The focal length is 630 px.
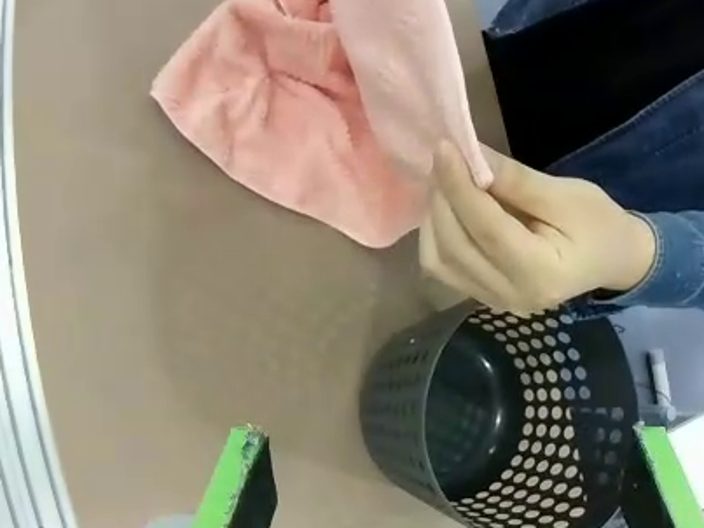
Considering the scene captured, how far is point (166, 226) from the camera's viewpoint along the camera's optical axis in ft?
2.042

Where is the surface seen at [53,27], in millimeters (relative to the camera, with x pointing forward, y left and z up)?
(607, 330, 255)

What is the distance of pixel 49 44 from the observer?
1.976 ft

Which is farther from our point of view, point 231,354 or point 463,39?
point 463,39

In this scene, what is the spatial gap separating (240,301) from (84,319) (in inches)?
6.25

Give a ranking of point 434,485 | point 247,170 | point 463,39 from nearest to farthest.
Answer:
point 434,485 < point 247,170 < point 463,39

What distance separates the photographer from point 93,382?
56.9 centimetres

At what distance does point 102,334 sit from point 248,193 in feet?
0.692

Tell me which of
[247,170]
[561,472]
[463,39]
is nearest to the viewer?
[561,472]

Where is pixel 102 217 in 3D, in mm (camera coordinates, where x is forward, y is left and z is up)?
(599, 250, 46)

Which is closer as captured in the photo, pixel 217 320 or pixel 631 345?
pixel 217 320

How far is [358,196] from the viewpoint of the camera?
71.1 centimetres

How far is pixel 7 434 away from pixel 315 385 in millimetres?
370

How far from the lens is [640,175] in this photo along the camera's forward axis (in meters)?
0.650

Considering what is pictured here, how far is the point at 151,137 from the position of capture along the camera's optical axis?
0.630m

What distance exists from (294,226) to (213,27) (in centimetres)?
23.9

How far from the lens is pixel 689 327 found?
213.1cm

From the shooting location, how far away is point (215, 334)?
0.622m

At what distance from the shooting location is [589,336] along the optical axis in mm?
600

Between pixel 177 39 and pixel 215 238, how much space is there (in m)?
0.230

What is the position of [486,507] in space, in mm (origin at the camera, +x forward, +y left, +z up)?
(610, -135, -252)

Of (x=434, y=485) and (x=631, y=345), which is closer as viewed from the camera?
(x=434, y=485)

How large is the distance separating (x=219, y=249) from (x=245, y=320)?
0.077 metres
